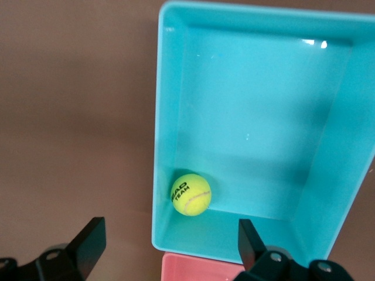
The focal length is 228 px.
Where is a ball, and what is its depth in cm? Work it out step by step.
Position in the image: (190, 194)
Edges: (184, 175), (198, 214)
Apparent size = sqrt((198 - 184)^2 + (214 - 175)^2) = 41 px
True size ≈ 6.6 cm
Distance = focal length * true size / apparent size = 228 * 6.6 / 41 = 36.7 cm
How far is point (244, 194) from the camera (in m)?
0.392
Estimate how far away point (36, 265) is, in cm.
10.1
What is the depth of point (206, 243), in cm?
34.7
